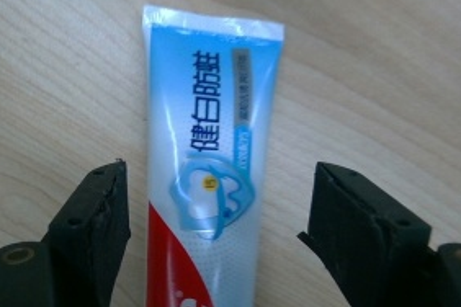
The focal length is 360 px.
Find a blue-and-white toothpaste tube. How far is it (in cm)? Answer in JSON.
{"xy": [211, 54], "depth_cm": 14.1}
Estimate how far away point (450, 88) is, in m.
0.158
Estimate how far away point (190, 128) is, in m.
0.130
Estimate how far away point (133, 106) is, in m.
0.149
